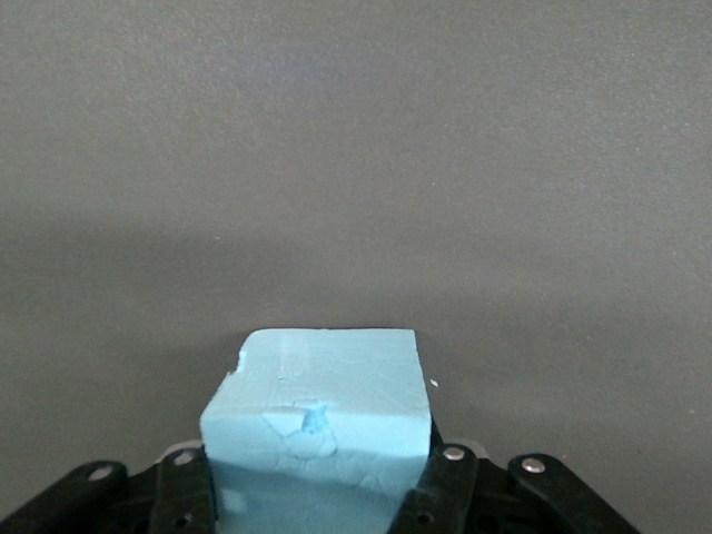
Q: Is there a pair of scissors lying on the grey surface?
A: No, there are no scissors in view.
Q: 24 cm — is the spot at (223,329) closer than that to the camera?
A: yes
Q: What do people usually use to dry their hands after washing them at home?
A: A towel
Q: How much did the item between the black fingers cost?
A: Can't tell from the photo
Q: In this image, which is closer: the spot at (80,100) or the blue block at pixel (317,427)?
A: the blue block at pixel (317,427)
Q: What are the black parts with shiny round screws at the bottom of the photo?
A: Gripper fingers
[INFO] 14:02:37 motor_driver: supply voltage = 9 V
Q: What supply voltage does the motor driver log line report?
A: The log line reports a supply voltage of 9 V.
